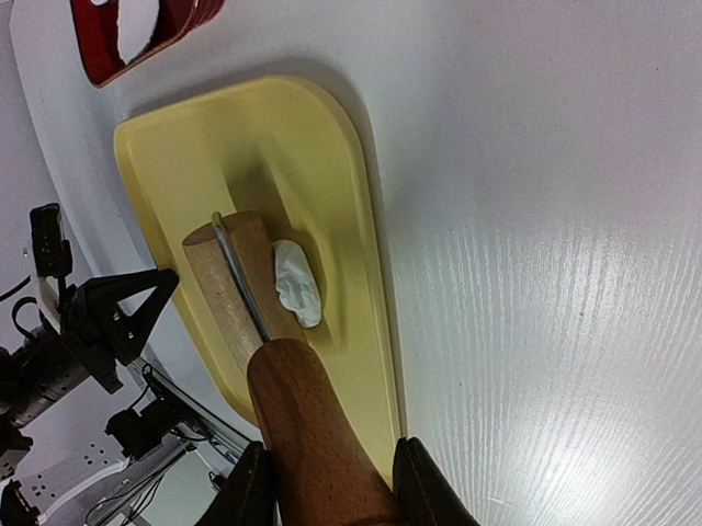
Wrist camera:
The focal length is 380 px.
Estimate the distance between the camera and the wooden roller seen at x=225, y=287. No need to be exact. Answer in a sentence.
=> In camera coordinates, the wooden roller seen at x=225, y=287 has a depth of 165 millimeters.
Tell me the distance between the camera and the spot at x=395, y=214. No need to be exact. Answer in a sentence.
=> From where the picture was taken, the spot at x=395, y=214 is about 141 millimeters away.
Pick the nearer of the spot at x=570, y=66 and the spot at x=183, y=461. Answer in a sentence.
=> The nearer to the camera, of the spot at x=570, y=66 and the spot at x=183, y=461, is the spot at x=570, y=66.
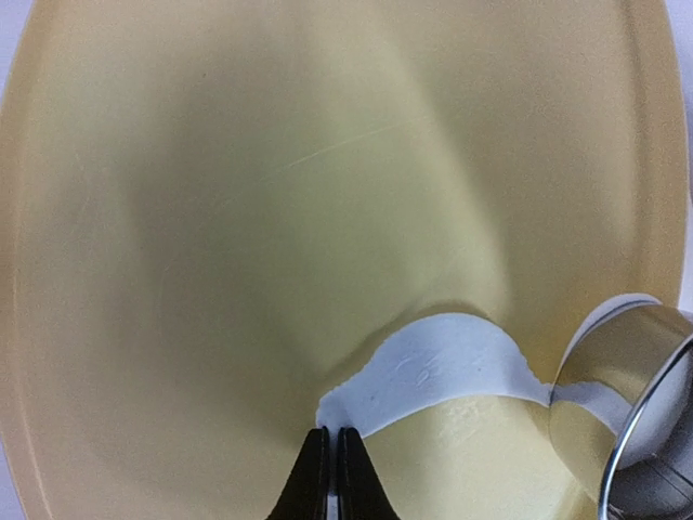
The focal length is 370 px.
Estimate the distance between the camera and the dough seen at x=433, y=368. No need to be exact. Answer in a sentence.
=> In camera coordinates, the dough seen at x=433, y=368 has a depth of 91 millimeters.
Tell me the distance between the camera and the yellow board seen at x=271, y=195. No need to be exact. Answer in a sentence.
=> From where the picture was taken, the yellow board seen at x=271, y=195 is about 91 millimeters away.
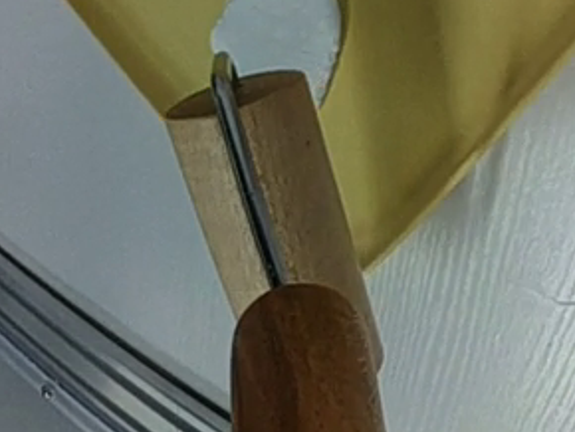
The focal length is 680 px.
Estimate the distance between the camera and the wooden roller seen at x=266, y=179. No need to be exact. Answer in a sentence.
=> In camera coordinates, the wooden roller seen at x=266, y=179 has a depth of 165 millimeters.
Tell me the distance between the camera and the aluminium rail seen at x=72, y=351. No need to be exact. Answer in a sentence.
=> From where the picture was taken, the aluminium rail seen at x=72, y=351 is about 434 millimeters away.
